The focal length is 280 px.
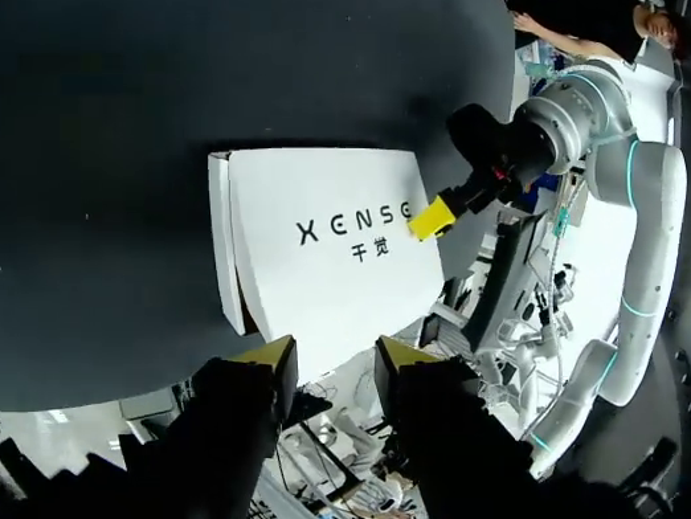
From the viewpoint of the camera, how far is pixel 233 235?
0.559 feet

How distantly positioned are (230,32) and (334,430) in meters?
2.961

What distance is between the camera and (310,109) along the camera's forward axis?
21.6 cm

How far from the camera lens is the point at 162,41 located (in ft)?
0.370

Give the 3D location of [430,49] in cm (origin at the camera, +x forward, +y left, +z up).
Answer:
(27.6, -11.5, 27.0)

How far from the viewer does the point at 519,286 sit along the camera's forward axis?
5.322 feet

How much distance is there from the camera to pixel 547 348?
1.083 metres

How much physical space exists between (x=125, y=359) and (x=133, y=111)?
0.207m

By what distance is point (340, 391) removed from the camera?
7.082ft

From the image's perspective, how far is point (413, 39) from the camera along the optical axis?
0.824 feet

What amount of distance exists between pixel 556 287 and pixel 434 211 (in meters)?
2.055

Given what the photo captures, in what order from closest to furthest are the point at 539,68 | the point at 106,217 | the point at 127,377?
the point at 106,217 → the point at 127,377 → the point at 539,68

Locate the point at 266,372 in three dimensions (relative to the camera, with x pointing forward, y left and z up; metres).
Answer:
(0.072, 0.022, -0.032)

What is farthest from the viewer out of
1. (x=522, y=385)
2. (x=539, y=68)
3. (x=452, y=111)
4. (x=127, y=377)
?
(x=539, y=68)

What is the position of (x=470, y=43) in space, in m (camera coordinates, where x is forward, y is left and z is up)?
(0.327, -0.215, 0.354)

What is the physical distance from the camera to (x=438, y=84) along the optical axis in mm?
313

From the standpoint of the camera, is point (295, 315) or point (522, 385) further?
point (522, 385)

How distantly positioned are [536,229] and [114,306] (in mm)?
1740

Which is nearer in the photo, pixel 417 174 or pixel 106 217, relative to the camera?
pixel 106 217

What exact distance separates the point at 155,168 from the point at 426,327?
189.3 cm

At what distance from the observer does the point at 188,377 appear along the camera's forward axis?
0.787 feet

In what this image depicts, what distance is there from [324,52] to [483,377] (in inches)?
78.07

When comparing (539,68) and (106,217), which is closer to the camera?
(106,217)
